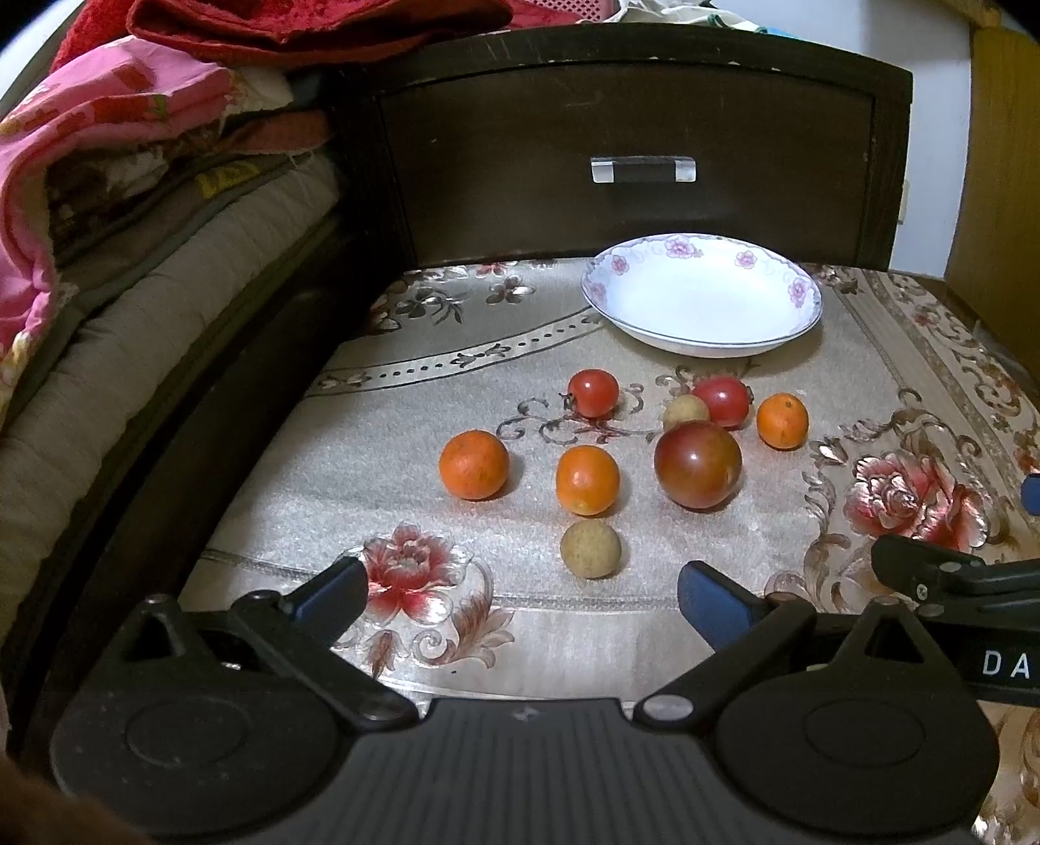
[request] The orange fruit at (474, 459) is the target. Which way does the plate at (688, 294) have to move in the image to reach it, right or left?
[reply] left
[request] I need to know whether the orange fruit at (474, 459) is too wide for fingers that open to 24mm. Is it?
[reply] yes
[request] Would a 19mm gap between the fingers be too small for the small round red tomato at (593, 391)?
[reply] yes
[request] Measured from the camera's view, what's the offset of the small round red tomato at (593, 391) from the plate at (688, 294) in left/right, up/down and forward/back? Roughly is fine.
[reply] 92mm left, then 92mm down, then 89mm back
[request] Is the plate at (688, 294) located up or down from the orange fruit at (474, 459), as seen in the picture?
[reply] up
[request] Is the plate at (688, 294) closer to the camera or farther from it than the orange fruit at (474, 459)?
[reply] farther
